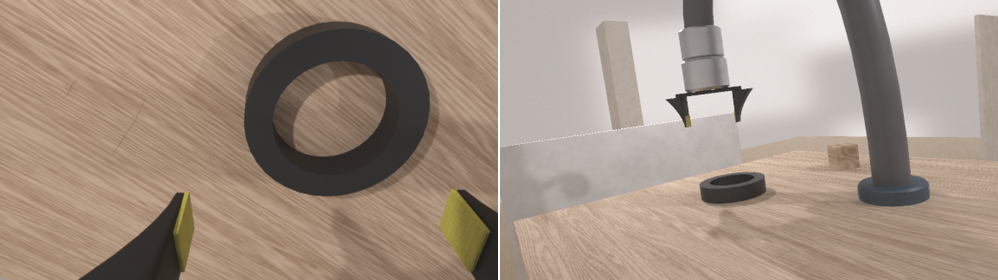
- Along the viewing direction, how far away is the spot at x=189, y=99? A rough figure will do. Tell me briefly.
- About 23 centimetres from the camera.
- Checking: how far is the spot at x=277, y=275 from my camera right now? A rough figure will do. Tell me briefly.
- Approximately 31 centimetres.
- does the camera sit more than 40 centimetres from the spot at x=221, y=184
(yes/no)
- no
- Tell me if the spot at x=36, y=195 is nearer to the camera than 47 centimetres. (yes/no)
- yes
- Looking at this photo, is the spot at x=5, y=269 farther from the camera than the spot at x=152, y=137? (yes/no)
- yes
- What's the depth of the spot at x=360, y=83 in this frame? A rough figure will do. Tell me briefly.
- About 22 centimetres from the camera.
- How far is it from the spot at x=360, y=83 over to the spot at x=221, y=184? A rough figure will do. Tell me briefly.
- Somewhere around 12 centimetres.
